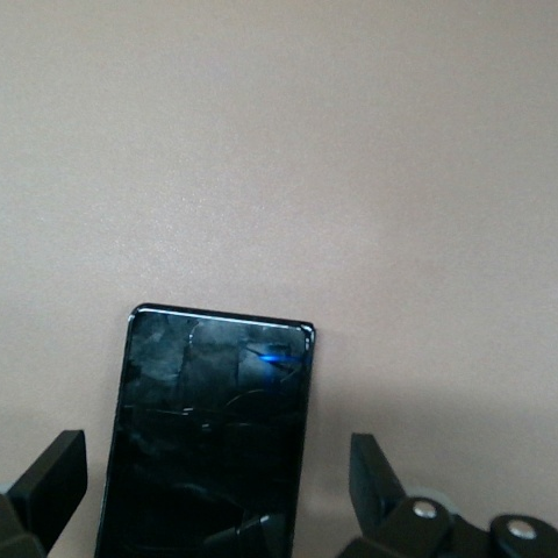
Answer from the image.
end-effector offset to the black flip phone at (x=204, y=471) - 1 cm to the left, then 1 cm down, then 0 cm back
